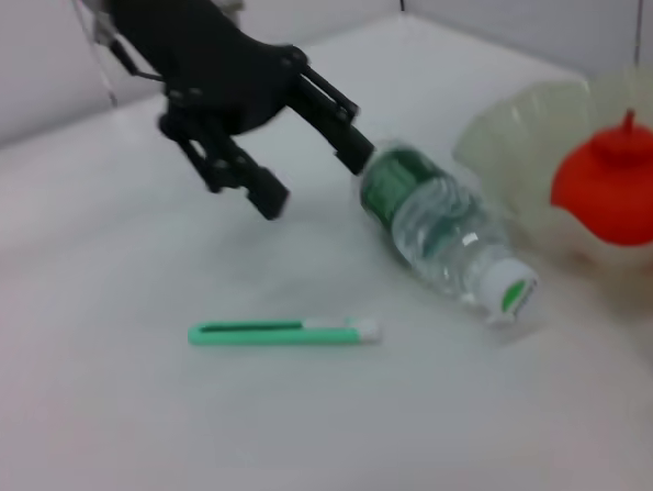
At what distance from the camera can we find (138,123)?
765 mm

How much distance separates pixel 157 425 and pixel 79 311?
146mm

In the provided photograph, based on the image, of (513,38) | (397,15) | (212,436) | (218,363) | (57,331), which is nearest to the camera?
(212,436)

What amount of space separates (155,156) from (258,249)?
0.234 metres

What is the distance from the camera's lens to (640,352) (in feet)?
1.180

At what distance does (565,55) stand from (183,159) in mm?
395

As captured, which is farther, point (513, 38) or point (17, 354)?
point (513, 38)

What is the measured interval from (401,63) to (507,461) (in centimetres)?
54.6

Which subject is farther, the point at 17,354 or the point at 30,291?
the point at 30,291

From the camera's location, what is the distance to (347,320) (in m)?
0.417

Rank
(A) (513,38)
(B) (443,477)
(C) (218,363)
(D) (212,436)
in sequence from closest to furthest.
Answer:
1. (B) (443,477)
2. (D) (212,436)
3. (C) (218,363)
4. (A) (513,38)

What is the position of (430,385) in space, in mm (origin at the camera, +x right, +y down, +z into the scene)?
(58, 77, 367)

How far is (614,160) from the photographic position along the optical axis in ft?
1.342

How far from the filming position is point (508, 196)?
1.480ft

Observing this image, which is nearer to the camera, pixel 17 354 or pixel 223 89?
pixel 223 89

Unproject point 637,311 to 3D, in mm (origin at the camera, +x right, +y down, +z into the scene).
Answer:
(179, 38, 384)

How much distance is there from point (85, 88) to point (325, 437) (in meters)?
0.612

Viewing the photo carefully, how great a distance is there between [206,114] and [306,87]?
68 mm

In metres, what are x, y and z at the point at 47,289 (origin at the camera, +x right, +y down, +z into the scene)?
(-0.215, 0.034, 0.520)

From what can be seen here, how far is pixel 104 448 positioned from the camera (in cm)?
37.5

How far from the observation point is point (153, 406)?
39.4 cm

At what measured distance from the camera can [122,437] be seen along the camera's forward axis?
37.9 cm

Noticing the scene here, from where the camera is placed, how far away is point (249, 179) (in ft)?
1.299
